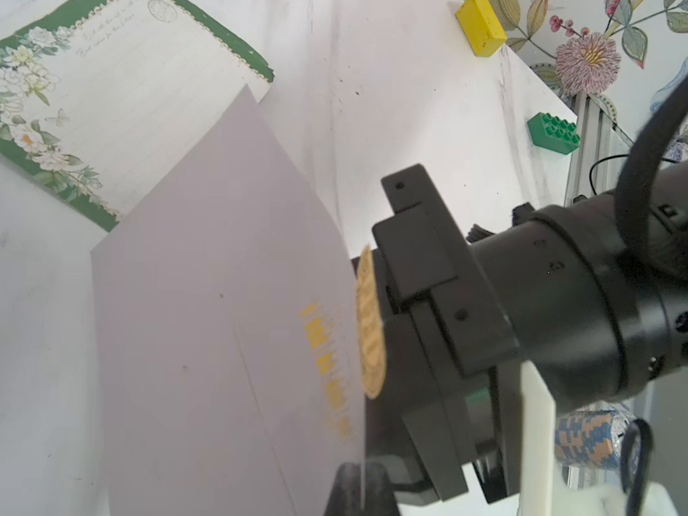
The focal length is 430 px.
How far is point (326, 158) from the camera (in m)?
0.345
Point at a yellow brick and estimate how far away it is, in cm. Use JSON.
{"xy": [479, 25], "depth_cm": 50.8}
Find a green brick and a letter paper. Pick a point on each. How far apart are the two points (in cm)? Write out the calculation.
Green brick: at (552, 132), depth ≈ 50.8 cm
Letter paper: at (102, 91), depth ≈ 26.9 cm
Difference across the image ≈ 38.4 cm
Depth difference = 50.8 - 26.9 = 23.9 cm
Distance = √(difference across the image² + depth difference²) = √(38.4² + 23.9²) = 45.2 cm
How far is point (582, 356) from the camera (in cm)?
11.6
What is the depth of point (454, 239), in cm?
11.3
